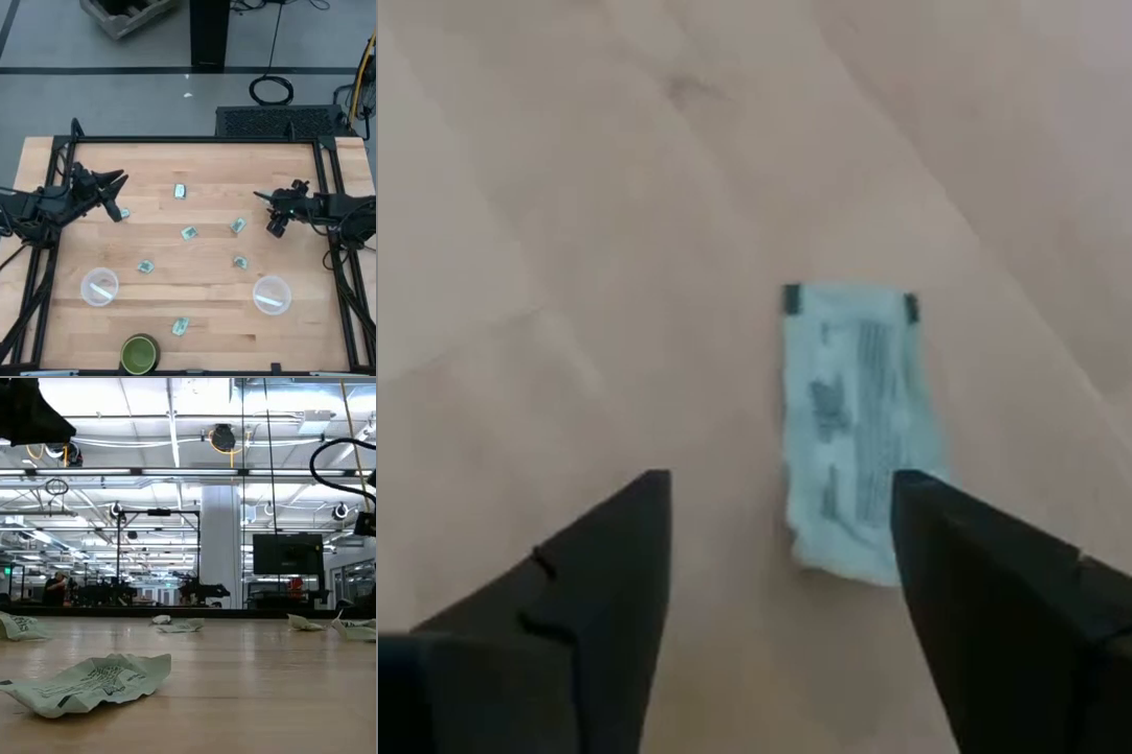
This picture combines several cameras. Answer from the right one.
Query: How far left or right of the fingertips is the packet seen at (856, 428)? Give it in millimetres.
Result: right: 18 millimetres
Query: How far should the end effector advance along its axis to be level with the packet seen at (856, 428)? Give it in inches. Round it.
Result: 1 inch
